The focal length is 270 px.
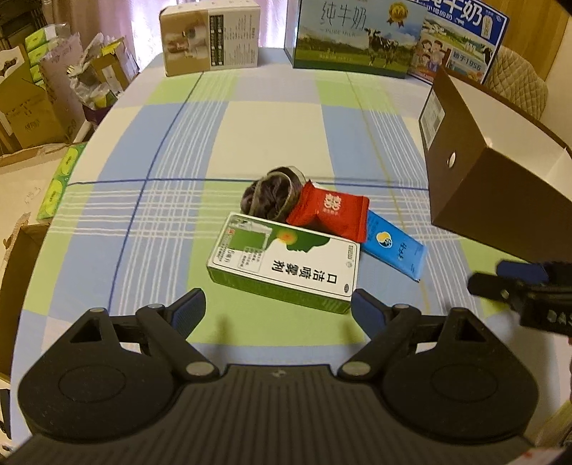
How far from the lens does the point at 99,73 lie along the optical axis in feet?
2.298

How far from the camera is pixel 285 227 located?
220 millimetres

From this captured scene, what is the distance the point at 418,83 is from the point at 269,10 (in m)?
1.002

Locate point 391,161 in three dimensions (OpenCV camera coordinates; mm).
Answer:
(152, -89, 330)

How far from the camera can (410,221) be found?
276mm

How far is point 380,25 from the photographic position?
394 mm

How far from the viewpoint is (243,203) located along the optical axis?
25.8 centimetres

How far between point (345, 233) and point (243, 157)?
0.162 m

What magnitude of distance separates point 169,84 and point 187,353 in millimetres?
491

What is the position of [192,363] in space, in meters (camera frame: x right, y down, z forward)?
(-0.023, 0.036, 0.062)

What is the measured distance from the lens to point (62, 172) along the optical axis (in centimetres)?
52.2

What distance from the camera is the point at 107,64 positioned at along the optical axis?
68.0 centimetres

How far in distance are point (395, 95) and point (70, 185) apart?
0.576m

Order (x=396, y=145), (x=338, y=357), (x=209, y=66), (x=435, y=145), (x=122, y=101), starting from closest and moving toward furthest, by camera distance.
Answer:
(x=338, y=357)
(x=435, y=145)
(x=396, y=145)
(x=122, y=101)
(x=209, y=66)

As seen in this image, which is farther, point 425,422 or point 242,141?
point 242,141

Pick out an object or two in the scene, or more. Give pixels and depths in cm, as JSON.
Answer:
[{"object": "green-white box", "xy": [286, 260], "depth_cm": 20.4}, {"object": "checked tablecloth", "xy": [250, 129], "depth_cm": 34.3}]

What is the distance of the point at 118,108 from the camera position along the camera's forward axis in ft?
1.205

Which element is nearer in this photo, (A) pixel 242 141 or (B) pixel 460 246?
(B) pixel 460 246
